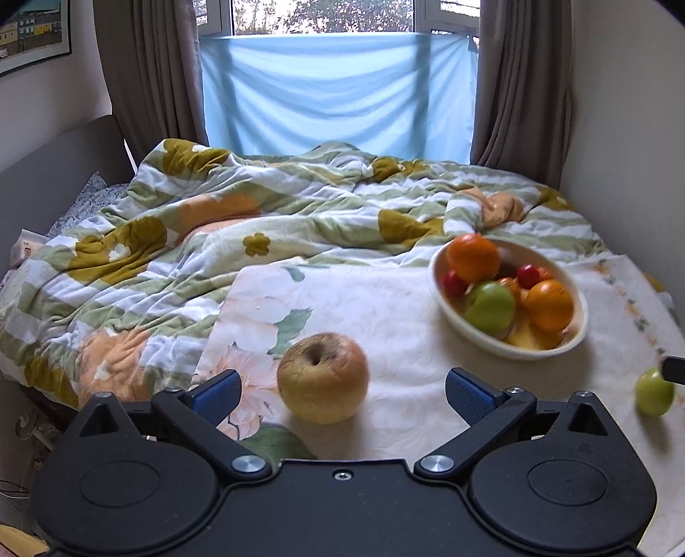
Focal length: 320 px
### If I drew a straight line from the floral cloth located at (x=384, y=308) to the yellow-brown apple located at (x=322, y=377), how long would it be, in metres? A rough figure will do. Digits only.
0.15

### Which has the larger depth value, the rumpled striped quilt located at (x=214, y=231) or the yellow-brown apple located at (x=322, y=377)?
rumpled striped quilt

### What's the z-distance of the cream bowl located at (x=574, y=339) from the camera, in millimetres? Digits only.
251

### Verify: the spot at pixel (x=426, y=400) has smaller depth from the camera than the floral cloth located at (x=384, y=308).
Yes

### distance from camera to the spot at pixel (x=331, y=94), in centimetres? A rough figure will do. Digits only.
122

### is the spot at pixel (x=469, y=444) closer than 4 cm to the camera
No

